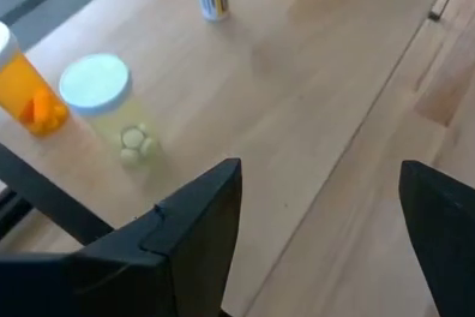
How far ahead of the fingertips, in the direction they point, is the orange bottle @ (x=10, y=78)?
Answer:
~0.068 metres.
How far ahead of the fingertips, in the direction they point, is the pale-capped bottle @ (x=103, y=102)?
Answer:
~0.044 metres.
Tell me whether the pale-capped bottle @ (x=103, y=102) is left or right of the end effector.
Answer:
Left.
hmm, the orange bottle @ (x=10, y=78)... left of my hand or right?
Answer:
Left.
